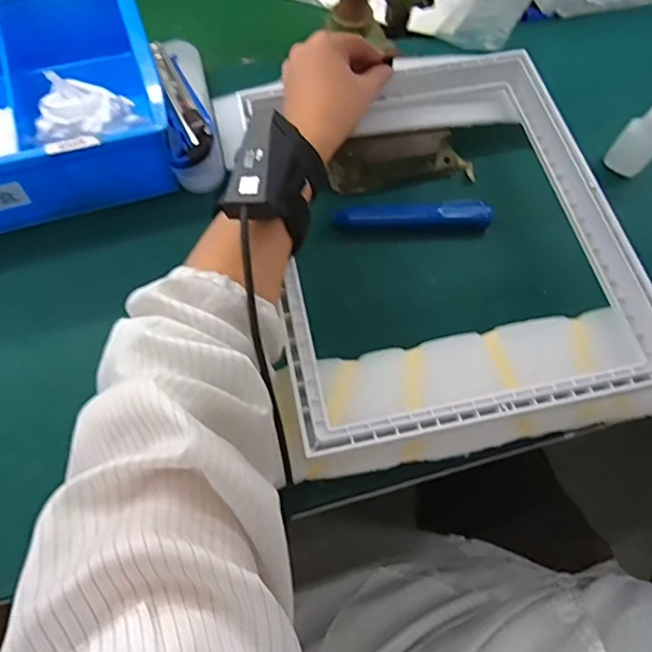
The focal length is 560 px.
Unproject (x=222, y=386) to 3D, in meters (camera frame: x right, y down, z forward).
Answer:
(-0.056, 0.032, 0.304)

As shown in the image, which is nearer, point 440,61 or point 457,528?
point 440,61

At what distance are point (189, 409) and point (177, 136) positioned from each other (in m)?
0.294

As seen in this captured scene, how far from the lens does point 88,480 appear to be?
0.261m

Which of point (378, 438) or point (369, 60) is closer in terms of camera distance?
point (378, 438)

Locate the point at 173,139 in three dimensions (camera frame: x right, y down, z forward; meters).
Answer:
(-0.135, -0.166, 0.484)

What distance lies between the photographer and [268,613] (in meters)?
0.241

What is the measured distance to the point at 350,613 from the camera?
55.7cm

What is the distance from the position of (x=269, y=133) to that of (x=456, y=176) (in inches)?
10.10

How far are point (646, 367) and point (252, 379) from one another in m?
0.293

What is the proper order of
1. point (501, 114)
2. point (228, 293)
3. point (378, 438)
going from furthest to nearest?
point (501, 114) → point (378, 438) → point (228, 293)

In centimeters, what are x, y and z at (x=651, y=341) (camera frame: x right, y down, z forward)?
(23.7, 1.0, 41.1)

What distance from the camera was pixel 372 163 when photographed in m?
0.512

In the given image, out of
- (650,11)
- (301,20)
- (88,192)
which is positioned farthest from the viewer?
(301,20)

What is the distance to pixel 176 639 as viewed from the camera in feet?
0.737

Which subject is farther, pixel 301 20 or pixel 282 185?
pixel 301 20

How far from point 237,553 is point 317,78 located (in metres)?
0.332

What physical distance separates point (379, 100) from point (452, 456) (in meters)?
0.323

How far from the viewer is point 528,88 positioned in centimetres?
49.6

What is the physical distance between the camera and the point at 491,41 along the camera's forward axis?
581mm

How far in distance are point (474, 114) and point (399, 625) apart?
0.477 m

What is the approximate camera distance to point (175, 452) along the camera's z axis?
0.261 m

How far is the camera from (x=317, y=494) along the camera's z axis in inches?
16.40
